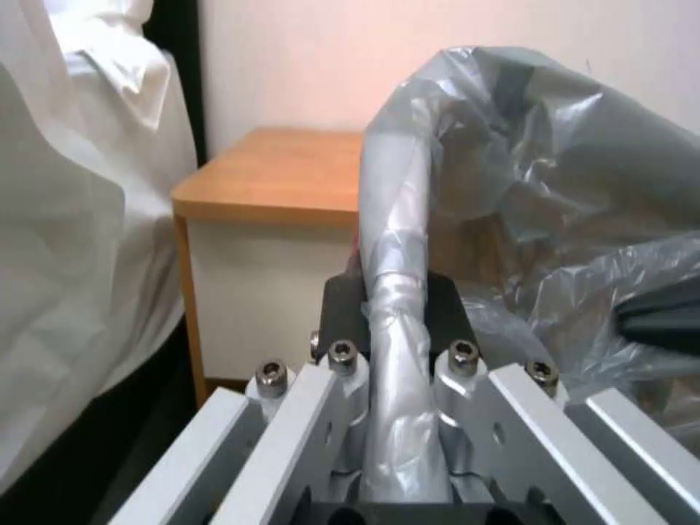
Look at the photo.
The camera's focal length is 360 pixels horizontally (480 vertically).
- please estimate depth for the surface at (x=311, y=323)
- 36.9 cm.
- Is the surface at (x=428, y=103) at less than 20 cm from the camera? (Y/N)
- Y.
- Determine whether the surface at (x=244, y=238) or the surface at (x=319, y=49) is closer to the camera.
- The surface at (x=244, y=238).
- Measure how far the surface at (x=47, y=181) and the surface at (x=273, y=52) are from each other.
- 48.4 cm.
